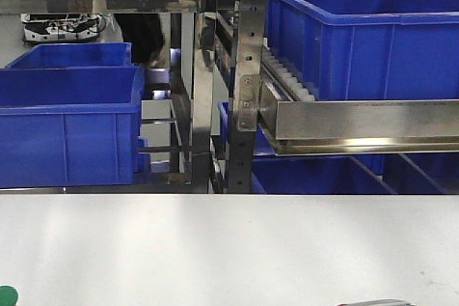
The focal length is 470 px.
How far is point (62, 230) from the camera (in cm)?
78.6
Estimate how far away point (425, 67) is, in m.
0.814
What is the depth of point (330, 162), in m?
1.456
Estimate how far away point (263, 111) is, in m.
0.958
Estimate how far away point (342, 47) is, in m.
0.800
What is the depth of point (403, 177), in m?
1.454
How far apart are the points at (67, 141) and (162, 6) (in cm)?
32.4
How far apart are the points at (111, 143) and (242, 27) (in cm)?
34.0
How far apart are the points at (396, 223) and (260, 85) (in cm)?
33.4
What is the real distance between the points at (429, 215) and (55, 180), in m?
0.689
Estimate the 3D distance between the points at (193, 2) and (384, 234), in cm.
49.9
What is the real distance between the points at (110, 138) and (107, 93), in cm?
31.5
